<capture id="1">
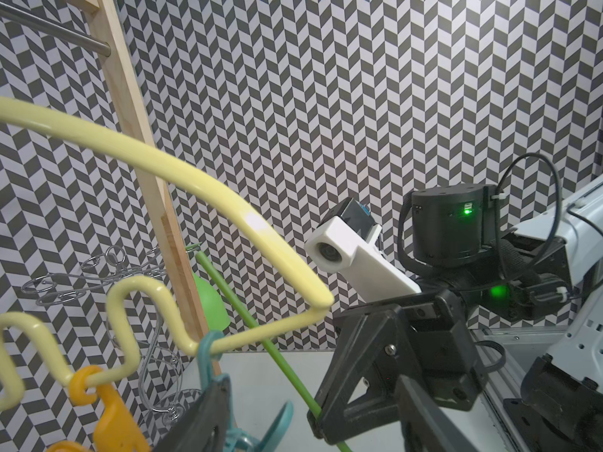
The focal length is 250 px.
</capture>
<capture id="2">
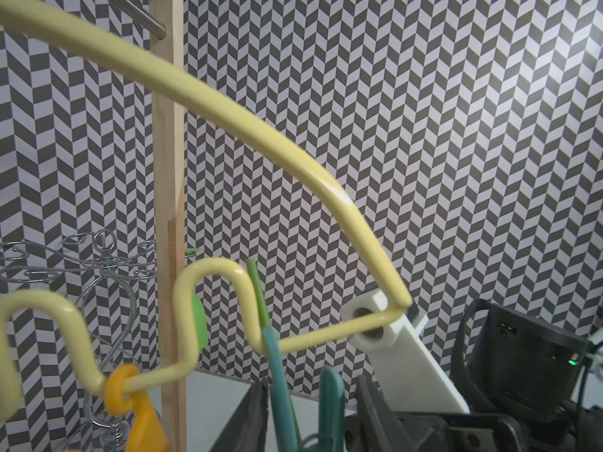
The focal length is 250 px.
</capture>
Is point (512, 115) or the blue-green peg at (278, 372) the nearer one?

the blue-green peg at (278, 372)

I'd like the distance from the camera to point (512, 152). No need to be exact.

~50 cm

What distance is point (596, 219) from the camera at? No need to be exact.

~49 cm

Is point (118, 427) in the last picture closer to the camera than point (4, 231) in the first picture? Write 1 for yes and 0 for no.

0

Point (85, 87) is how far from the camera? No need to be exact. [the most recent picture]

~42 cm

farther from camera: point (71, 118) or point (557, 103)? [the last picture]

point (557, 103)

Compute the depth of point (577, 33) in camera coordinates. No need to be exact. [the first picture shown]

~48 cm

